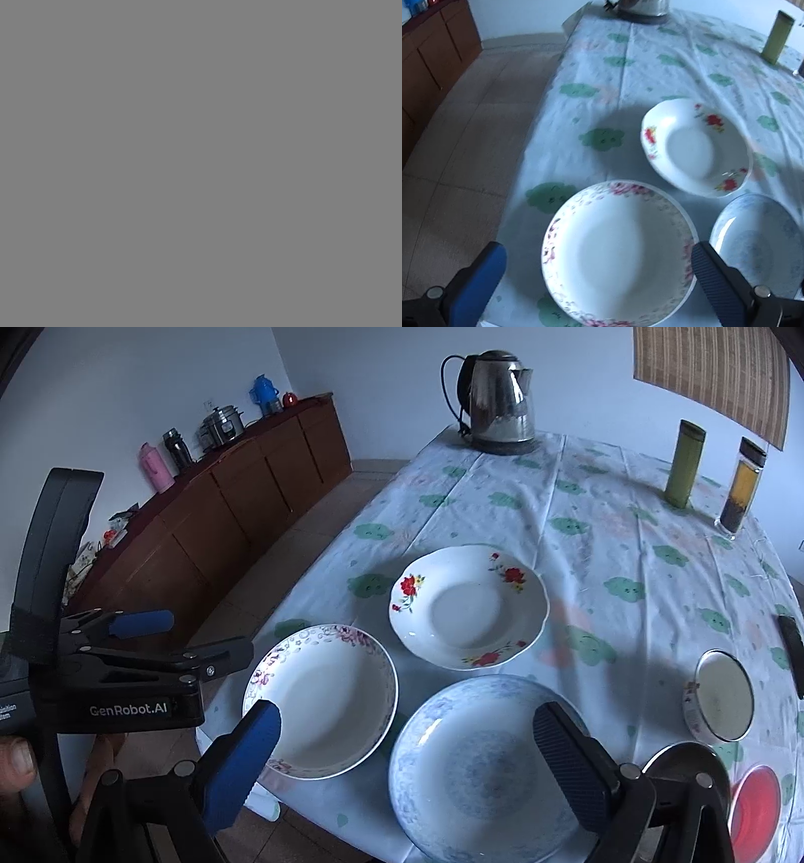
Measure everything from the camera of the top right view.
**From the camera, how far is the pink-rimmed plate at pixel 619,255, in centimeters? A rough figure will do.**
25 centimeters

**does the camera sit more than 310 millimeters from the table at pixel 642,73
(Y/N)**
Y

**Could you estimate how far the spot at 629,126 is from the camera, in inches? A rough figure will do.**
14 inches

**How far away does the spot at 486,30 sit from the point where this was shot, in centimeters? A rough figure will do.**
191 centimeters

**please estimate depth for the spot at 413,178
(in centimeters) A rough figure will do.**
121 centimeters

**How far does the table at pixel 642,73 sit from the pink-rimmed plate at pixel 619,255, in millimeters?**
352 millimeters

